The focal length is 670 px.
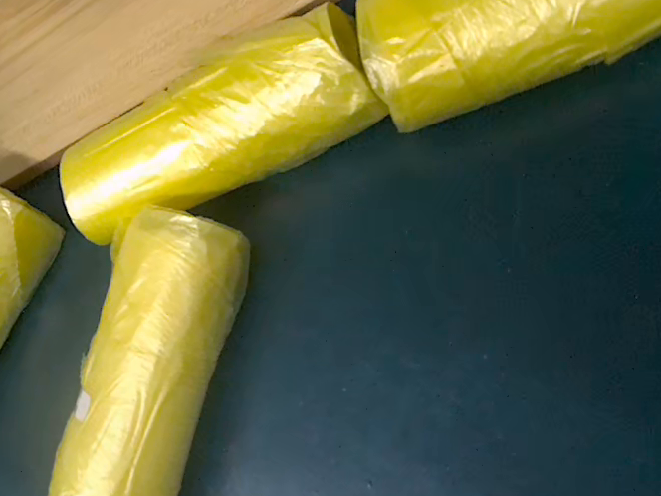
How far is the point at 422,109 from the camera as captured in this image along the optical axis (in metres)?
0.271

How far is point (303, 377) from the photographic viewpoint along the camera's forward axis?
28.6cm

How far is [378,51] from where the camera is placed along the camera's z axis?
0.262m

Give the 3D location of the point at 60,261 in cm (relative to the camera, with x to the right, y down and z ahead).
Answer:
(-13.8, 0.8, 33.0)

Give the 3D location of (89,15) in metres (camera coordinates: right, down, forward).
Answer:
(-0.132, -0.123, 0.352)

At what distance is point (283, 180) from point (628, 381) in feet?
0.443

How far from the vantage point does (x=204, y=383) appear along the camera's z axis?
279 mm

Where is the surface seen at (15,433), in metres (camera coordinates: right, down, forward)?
(-0.156, 0.090, 0.316)

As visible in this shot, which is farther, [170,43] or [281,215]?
[170,43]

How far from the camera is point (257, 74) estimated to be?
271mm

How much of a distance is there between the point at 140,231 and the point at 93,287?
7.1 centimetres

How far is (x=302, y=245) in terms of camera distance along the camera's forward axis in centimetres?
29.8

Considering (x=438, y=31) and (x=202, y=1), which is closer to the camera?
(x=438, y=31)

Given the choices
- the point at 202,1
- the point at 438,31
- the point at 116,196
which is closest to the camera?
the point at 438,31

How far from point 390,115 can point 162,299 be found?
119 mm

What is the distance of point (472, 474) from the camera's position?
266 mm

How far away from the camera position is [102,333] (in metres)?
0.264

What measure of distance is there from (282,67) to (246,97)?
17 millimetres

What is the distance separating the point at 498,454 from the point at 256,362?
90 millimetres

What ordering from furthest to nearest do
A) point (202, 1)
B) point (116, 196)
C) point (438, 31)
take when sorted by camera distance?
point (202, 1)
point (116, 196)
point (438, 31)

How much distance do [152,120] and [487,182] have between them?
132mm

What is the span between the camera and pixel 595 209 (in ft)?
0.902

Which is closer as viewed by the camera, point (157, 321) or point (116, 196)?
point (157, 321)
